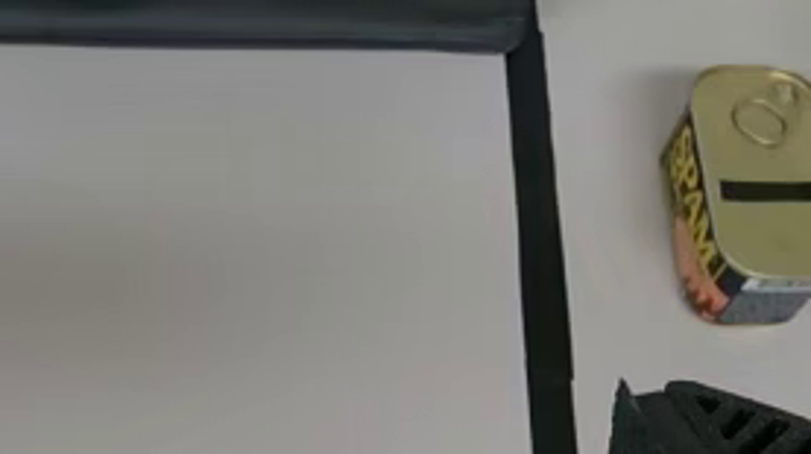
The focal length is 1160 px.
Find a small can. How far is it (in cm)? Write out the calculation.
Location: (753, 183)
Endpoints: (720, 69), (783, 319)
Apparent size = sqrt((783 - 720)^2 + (319 - 69)^2) = 258 px
Actual size ≈ 10.9 cm
Depth = focal length * actual size / apparent size = 1160 * 10.9 / 258 = 49.0 cm
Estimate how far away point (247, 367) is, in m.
0.470
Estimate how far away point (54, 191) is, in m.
0.504
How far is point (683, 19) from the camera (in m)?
0.551
